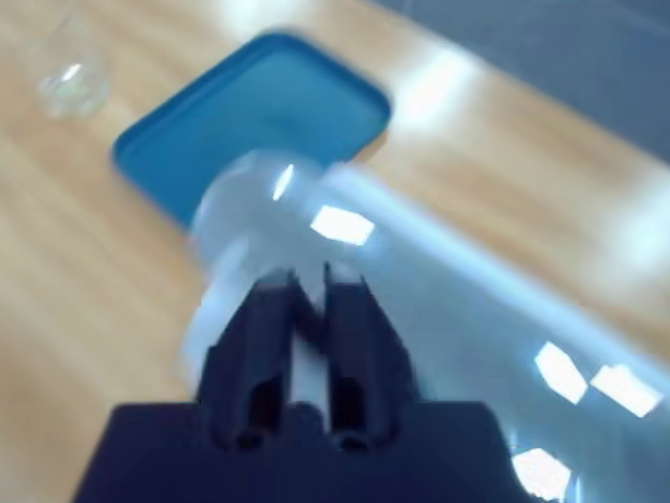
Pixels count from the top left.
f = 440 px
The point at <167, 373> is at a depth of 31.5 centimeters.
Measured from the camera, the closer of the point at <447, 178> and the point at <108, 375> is the point at <108, 375>.
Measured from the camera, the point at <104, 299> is 33.9 centimeters away.
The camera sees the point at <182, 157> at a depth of 40.2 centimeters.
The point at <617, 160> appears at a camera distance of 42.6 centimeters.
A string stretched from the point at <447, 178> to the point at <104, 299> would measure 31.0 centimeters.
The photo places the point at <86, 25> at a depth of 47.5 centimeters.
